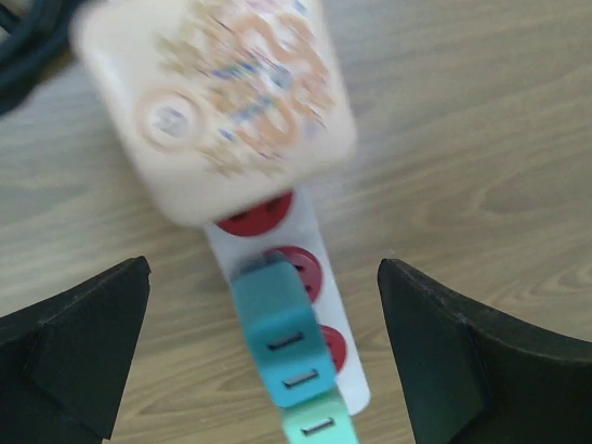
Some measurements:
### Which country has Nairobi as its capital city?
Nairobi is the capital city of Kenya.

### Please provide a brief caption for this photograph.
Gripper above objects on a wood-grain surface

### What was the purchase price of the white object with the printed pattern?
The photo cannot show that.

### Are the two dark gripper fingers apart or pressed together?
The two gripper fingers are apart.

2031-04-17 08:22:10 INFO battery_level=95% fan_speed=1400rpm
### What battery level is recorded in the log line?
95%

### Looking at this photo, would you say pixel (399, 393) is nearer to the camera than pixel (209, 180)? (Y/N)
N

